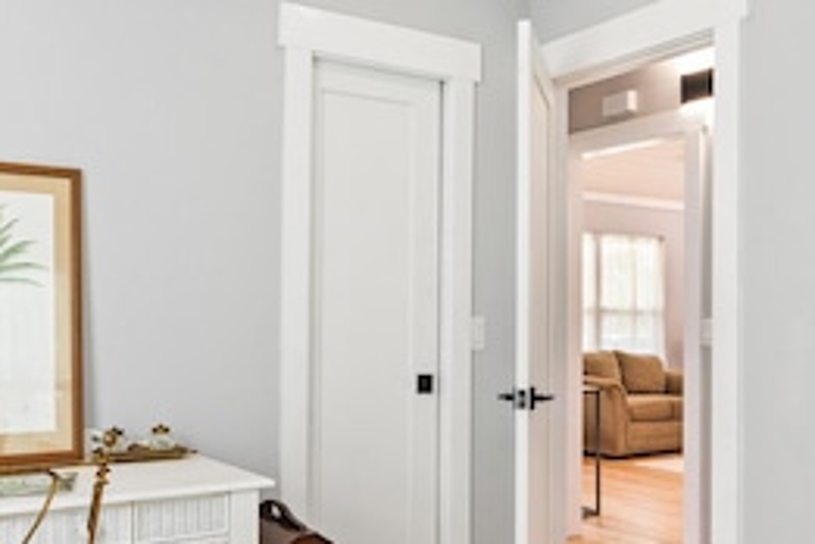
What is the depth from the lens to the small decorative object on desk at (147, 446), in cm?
279.1
